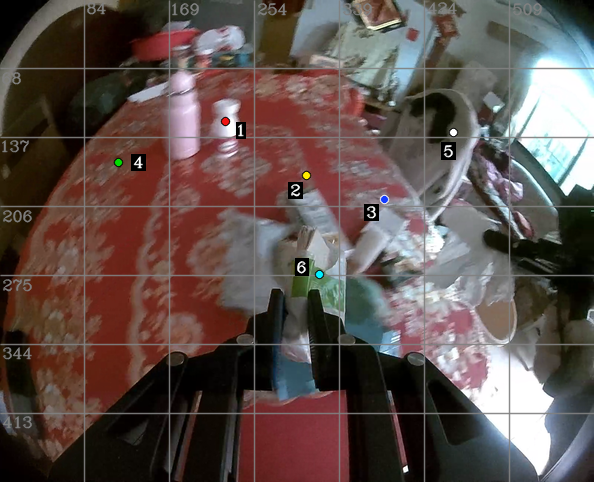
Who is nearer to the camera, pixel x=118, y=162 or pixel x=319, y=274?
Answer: pixel x=319, y=274
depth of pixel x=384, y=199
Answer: about 43.3 centimeters
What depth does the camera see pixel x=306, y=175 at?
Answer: about 42.2 centimeters
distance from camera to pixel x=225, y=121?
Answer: about 35.2 centimeters
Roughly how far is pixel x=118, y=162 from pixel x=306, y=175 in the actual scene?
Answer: about 39.5 centimeters
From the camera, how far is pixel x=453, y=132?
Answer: about 63.3 centimeters
